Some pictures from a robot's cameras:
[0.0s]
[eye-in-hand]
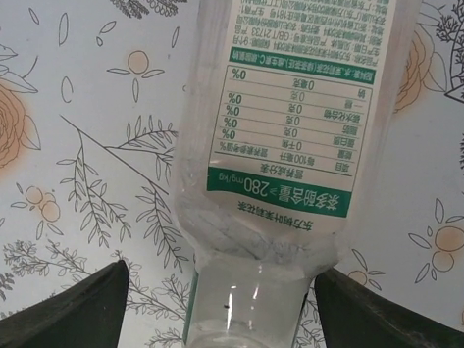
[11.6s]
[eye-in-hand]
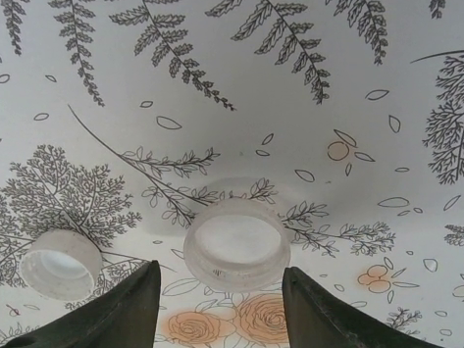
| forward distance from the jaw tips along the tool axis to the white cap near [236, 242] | 1.5 cm |
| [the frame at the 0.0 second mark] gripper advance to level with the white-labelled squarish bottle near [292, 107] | 0.6 cm |
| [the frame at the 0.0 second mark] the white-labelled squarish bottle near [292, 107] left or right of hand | Right |
